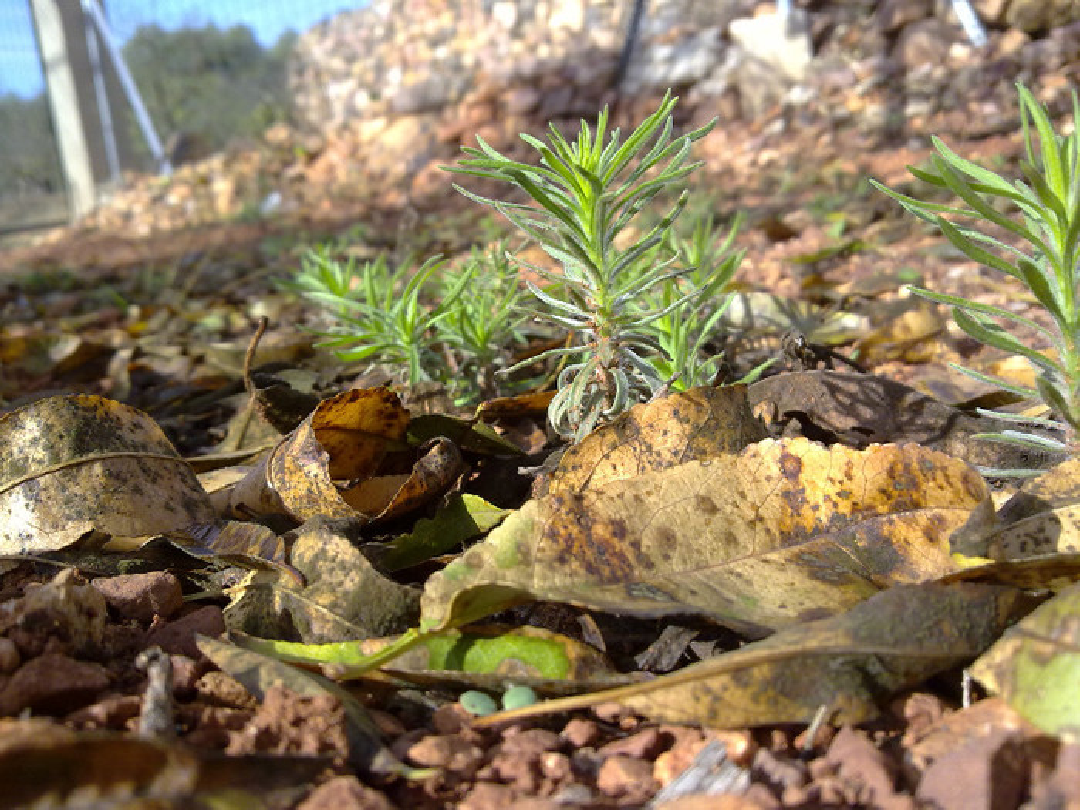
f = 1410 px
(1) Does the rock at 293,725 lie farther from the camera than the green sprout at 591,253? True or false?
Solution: False
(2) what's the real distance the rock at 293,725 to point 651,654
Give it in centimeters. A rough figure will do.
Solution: 7 centimeters
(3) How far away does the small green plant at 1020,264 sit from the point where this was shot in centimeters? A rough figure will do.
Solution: 26 centimeters
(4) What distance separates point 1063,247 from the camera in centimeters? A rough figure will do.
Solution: 27 centimeters
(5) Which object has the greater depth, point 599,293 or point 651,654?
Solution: Point 599,293
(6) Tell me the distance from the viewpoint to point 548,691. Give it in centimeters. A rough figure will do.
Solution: 25 centimeters
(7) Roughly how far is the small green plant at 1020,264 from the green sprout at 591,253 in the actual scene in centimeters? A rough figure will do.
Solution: 9 centimeters
